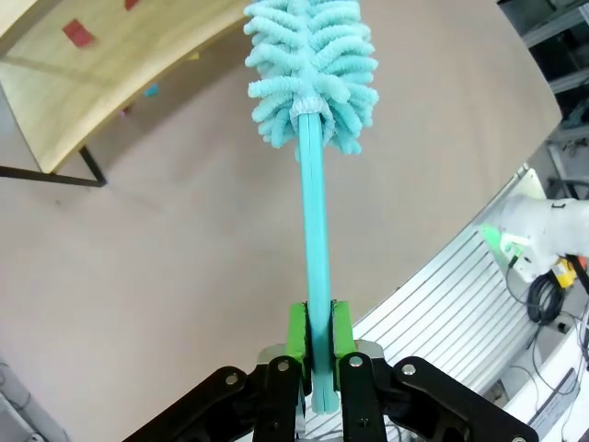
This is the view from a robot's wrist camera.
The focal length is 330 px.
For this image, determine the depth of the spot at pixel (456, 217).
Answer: 51.6 centimeters
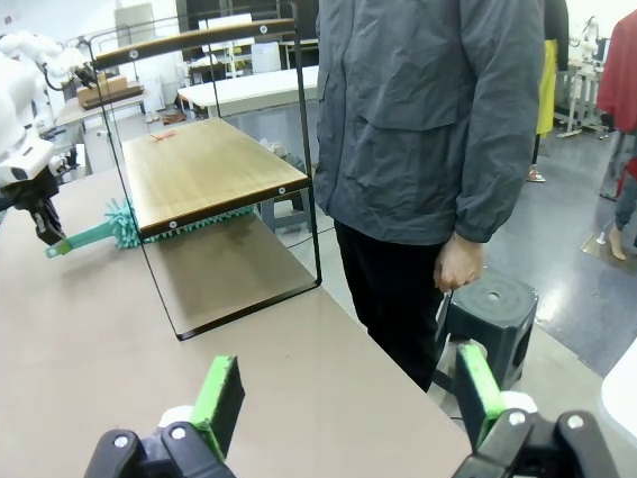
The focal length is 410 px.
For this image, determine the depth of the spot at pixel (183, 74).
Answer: 576.2 centimeters
